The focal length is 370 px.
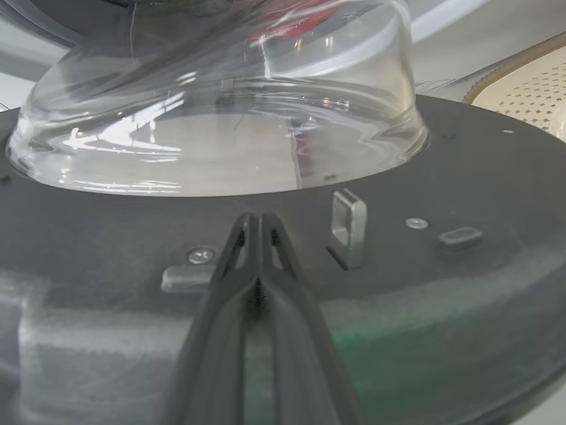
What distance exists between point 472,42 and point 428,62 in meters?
0.049

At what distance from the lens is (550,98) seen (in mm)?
379

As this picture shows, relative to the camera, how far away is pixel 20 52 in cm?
30.1

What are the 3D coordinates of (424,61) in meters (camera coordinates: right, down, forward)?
(0.143, -0.155, 0.392)

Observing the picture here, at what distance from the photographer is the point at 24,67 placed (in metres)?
0.318

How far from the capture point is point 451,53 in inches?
14.76

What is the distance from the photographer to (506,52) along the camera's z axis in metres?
0.361

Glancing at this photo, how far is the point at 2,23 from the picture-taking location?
25.6cm

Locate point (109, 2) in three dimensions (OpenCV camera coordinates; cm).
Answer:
(-16.9, -20.5, 33.9)

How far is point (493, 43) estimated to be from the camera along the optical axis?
346 millimetres

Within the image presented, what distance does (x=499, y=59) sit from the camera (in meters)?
0.377

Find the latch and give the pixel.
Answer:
(348, 226)
